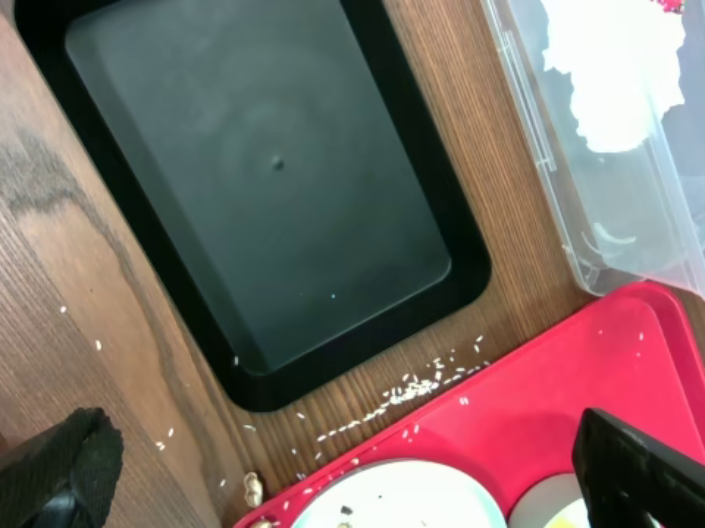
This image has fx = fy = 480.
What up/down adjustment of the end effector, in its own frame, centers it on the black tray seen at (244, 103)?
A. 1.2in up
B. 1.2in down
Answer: A
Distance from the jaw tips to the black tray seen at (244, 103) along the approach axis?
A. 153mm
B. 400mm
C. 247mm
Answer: C
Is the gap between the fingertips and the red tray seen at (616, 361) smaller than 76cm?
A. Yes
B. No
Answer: A
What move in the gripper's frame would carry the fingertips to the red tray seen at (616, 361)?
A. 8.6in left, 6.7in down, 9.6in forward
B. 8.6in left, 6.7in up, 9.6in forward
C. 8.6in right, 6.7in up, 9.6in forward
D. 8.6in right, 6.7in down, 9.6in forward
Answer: D
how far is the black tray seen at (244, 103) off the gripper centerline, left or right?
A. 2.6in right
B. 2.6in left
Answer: B
